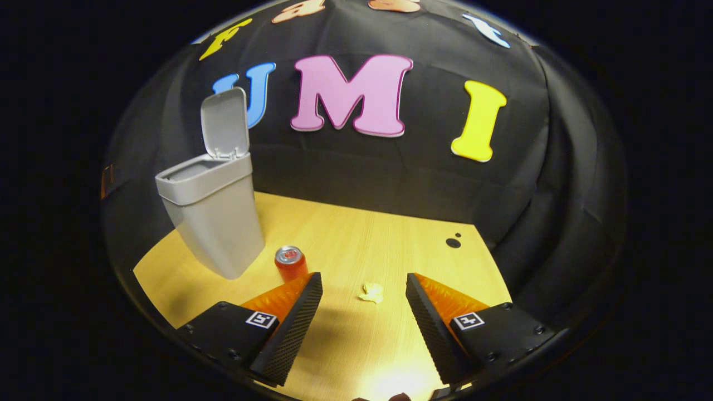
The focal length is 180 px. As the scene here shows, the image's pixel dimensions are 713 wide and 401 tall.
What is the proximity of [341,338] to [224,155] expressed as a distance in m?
0.538

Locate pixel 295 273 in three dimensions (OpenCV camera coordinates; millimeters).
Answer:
(-112, 137, 283)

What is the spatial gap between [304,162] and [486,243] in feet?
2.824

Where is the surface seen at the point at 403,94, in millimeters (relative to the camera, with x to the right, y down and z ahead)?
(125, -348, 386)

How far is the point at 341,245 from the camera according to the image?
1.576 feet

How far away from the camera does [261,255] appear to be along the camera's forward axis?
0.404 m

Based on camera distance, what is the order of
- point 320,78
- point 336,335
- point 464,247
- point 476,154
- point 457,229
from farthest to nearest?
point 457,229
point 464,247
point 476,154
point 320,78
point 336,335

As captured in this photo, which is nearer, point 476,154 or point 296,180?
point 476,154

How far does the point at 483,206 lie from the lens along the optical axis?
55.7 centimetres

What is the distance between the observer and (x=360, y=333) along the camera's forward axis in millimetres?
242

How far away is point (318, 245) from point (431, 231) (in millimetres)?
379

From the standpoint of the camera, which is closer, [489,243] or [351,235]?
[351,235]

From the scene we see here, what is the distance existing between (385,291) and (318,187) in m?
0.450

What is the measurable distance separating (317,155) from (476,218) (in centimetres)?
64.8

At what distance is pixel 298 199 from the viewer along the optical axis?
27.20 inches

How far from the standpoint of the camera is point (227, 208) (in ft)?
0.919

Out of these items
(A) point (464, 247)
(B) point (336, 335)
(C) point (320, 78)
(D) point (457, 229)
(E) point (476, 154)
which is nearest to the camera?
(B) point (336, 335)

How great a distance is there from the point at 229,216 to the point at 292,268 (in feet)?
0.571

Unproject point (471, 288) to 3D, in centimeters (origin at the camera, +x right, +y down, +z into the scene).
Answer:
(28.8, 23.7, 33.8)

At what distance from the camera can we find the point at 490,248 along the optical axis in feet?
2.160

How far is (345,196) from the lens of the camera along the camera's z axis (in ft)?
2.089

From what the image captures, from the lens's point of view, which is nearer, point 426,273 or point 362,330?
point 362,330

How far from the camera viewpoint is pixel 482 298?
0.986ft
